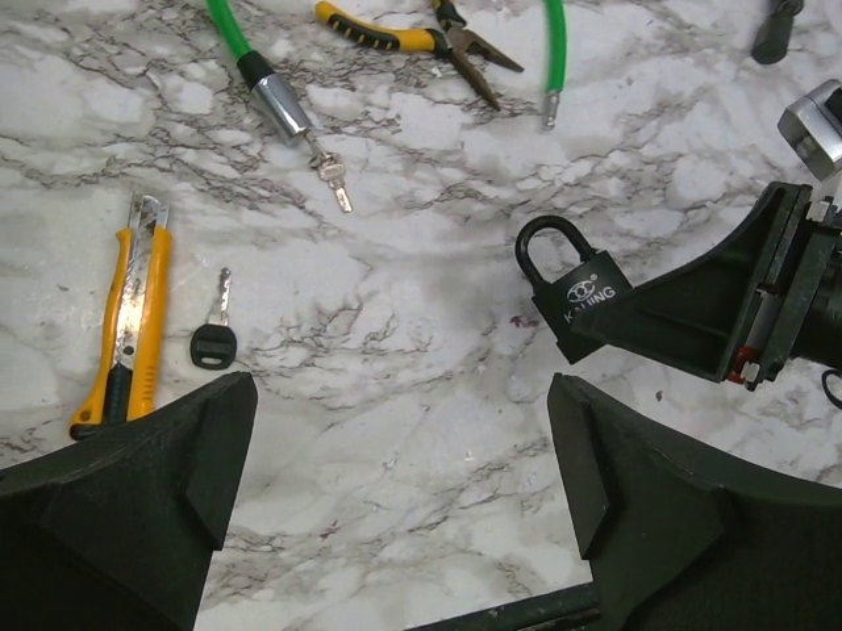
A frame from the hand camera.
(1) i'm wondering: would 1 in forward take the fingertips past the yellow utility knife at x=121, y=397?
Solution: No.
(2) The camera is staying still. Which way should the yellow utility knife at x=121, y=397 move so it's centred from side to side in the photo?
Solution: Right.
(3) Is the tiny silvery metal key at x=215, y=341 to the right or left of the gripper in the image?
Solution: Left.
